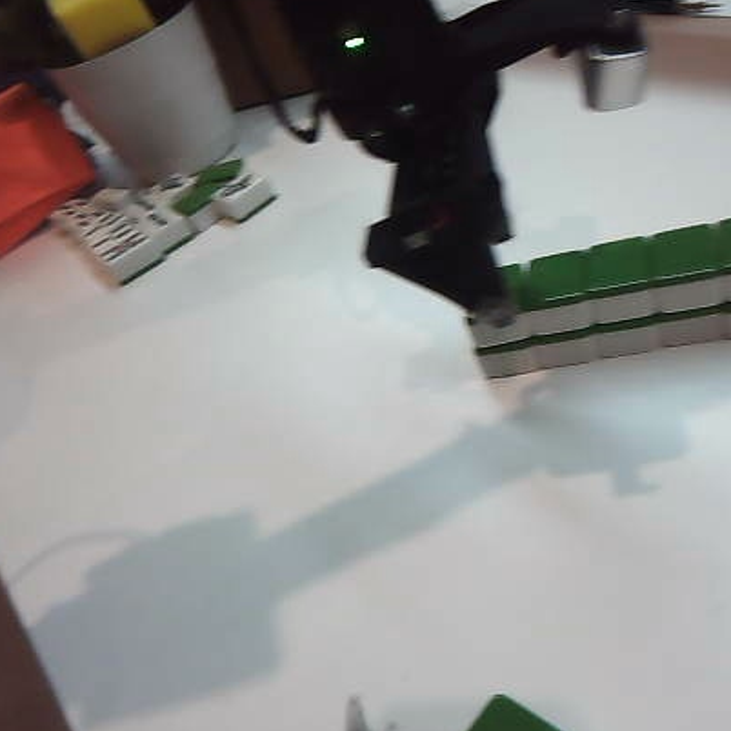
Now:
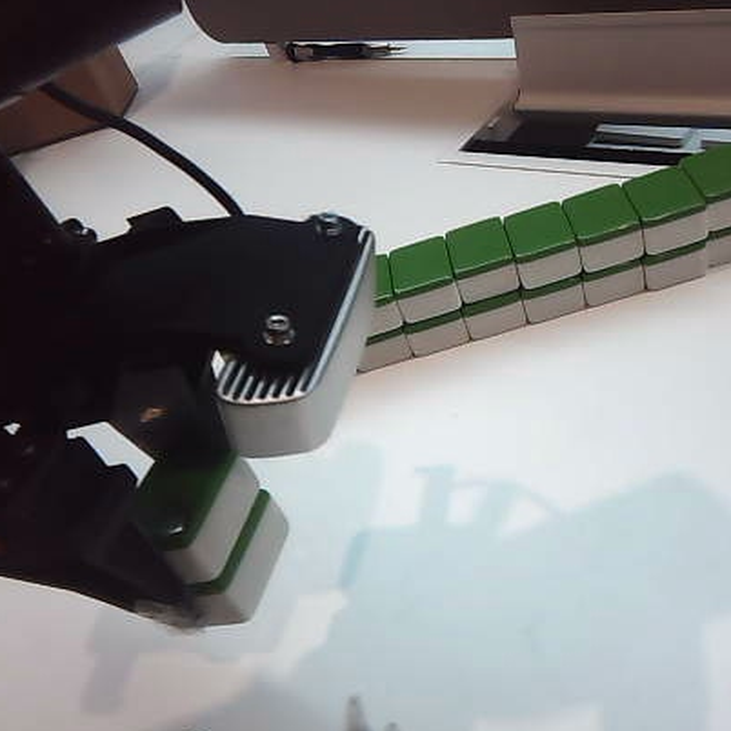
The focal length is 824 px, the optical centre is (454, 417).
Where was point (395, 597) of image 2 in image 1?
[698, 590]
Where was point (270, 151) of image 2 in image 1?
[568, 107]
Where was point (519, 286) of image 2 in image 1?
out of view
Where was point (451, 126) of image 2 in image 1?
out of view
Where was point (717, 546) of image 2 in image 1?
out of view
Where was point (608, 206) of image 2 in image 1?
out of view
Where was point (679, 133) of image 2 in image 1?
out of view
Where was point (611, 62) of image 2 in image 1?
out of view
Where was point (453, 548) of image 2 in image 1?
out of view
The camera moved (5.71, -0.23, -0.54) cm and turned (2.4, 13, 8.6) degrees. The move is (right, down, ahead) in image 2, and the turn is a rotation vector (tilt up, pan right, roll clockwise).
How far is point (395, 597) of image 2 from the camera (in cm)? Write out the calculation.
Same point in image 1: (698, 590)
Lens distortion: small
Without the rotation = (698, 590) rotated by (-2.4, -13, -8.6) degrees = (531, 595)
Parallax in x = 531 - 395 = 136 px
Pixels from centre = 531 - 454 = 77 px
Depth = (focal length * move right - pixels from centre * move ahead) / parallax = (824 * 5.71 - 77 * (-0.54)) / 136 = (4705.04 - (-41.58)) / 136 = 4746.62 / 136 = 34.9 cm
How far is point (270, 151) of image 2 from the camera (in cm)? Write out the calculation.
Same point in image 1: (568, 107)
Lens distortion: small
Without the rotation = (568, 107) rotated by (-2.4, -13, -8.6) degrees = (336, 146)
Parallax in x = 336 - 270 = 66 px
Pixels from centre = 336 - 454 = -118 px
Depth = (focal length * move right - pixels from centre * move ahead) / parallax = (824 * 5.71 - (-118) * (-0.54)) / 66 = (4705.04 - 63.72) / 66 = 4641.32 / 66 = 70.3 cm
